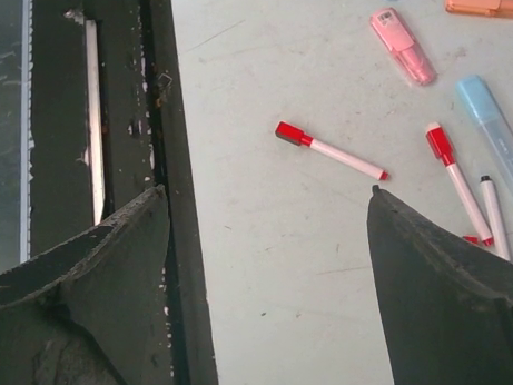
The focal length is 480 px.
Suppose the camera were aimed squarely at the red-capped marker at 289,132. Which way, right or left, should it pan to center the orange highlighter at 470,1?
Right.
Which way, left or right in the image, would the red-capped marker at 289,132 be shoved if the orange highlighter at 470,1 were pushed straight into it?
Left.
